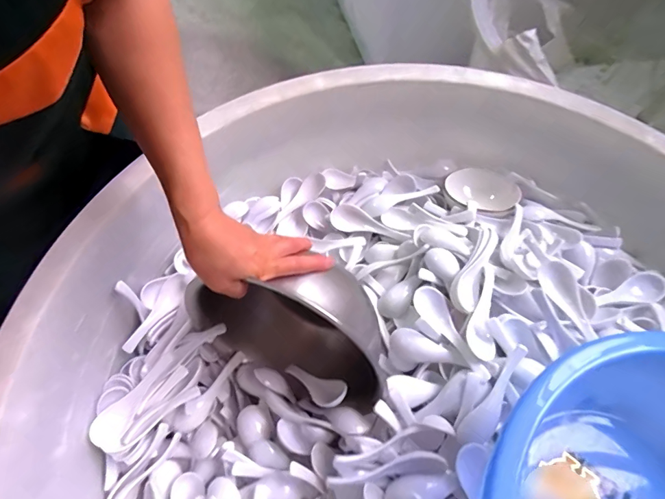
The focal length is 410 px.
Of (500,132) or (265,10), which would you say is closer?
(500,132)

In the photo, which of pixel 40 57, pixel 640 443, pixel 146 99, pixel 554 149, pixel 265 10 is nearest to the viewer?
pixel 40 57

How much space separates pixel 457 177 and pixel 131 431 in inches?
22.20

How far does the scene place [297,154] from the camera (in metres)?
0.71

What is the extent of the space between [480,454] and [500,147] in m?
0.44

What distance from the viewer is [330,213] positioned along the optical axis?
632 mm

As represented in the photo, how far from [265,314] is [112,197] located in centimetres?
24.9

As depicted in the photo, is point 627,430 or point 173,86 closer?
point 173,86

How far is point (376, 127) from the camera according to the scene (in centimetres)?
63.1

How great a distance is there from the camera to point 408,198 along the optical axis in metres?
0.64

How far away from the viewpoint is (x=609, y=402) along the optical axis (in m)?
0.45

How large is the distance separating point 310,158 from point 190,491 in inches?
19.82

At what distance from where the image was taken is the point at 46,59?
22.6 cm

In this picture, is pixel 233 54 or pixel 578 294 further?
pixel 233 54

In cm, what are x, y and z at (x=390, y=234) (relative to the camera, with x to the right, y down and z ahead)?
(8.2, -2.2, 60.1)

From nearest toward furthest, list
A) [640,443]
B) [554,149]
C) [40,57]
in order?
[40,57] < [640,443] < [554,149]

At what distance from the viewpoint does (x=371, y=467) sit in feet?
1.40

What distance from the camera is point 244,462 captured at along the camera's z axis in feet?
1.53

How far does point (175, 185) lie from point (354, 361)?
0.33 m

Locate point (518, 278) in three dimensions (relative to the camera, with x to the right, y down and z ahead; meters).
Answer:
(0.219, 0.034, 0.505)

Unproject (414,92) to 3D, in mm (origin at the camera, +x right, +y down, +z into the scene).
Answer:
(111, -215, 564)

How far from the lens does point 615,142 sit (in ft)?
1.80

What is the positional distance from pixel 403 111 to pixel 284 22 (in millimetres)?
1539
